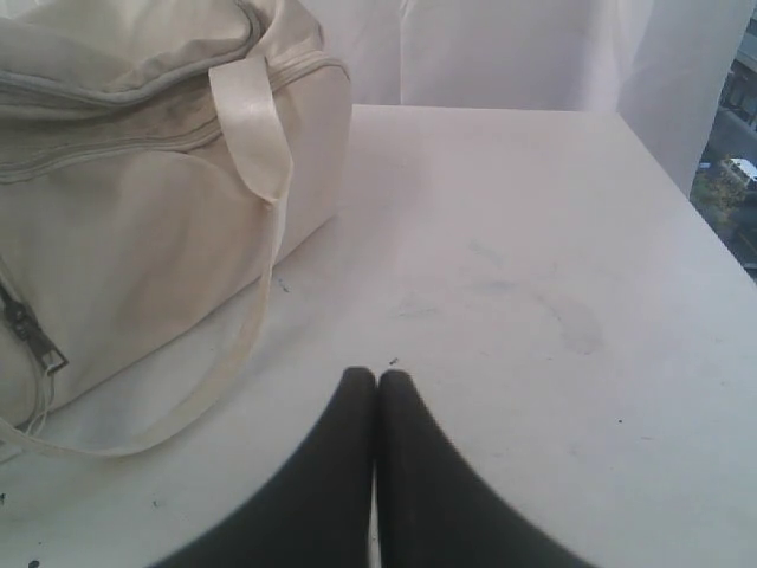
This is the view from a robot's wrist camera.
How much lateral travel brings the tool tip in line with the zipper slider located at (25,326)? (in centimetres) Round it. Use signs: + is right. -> -16
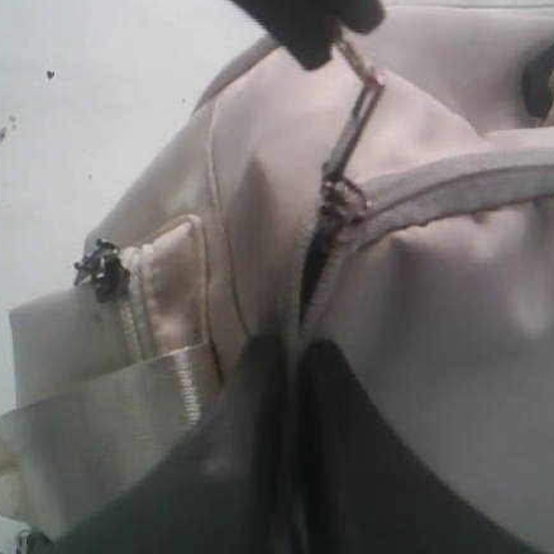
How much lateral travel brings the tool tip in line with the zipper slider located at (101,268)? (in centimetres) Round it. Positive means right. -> -5
